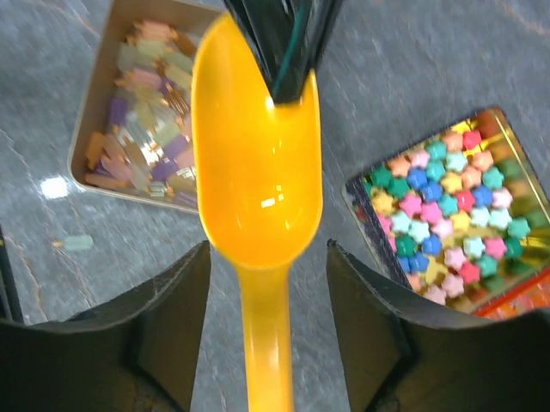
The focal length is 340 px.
**Check the distance from my fingertips to the yellow scoop at x=256, y=148. I need it in meters. Digits only.**
0.059

**From the tips of the fingers, how far forward along the approach axis is the tan tray at x=190, y=17 in meters? Digits only.**
0.271

**What side-to-side motion aligns the claw with the tan tray at x=190, y=17 in meters? Digits only. Positive means right.**
-0.077

